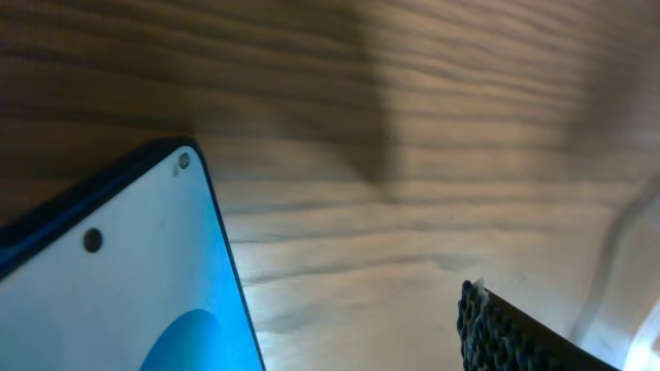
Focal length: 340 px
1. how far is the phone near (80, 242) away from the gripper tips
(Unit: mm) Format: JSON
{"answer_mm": 63}
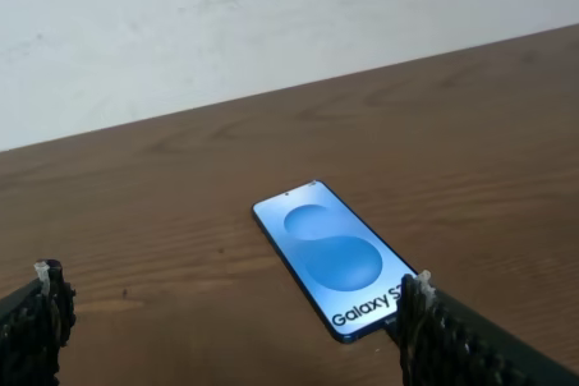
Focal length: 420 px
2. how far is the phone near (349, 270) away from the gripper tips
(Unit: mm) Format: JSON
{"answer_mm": 223}
